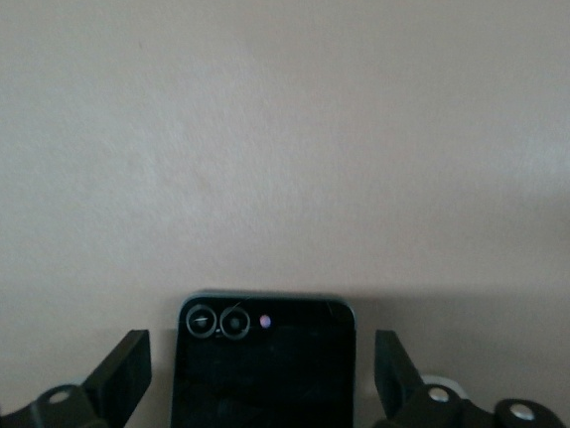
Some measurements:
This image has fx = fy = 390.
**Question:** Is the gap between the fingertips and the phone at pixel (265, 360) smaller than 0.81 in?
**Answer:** Yes.

